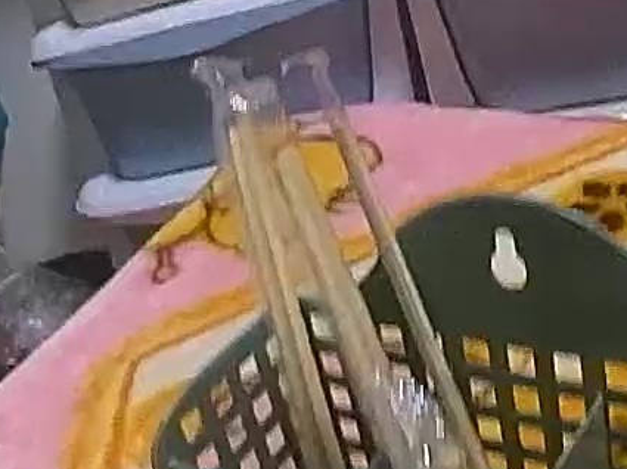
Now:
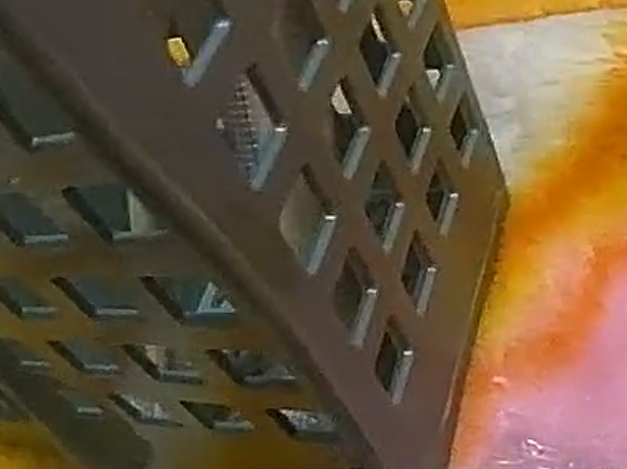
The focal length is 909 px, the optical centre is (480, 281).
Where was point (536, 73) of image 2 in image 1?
out of view
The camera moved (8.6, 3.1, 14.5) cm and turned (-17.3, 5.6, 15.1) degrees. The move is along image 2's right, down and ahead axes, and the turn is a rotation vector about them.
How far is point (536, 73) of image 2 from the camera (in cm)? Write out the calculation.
Match in image 1: out of view, so can't triangulate
Estimated depth ~ 16.9 cm
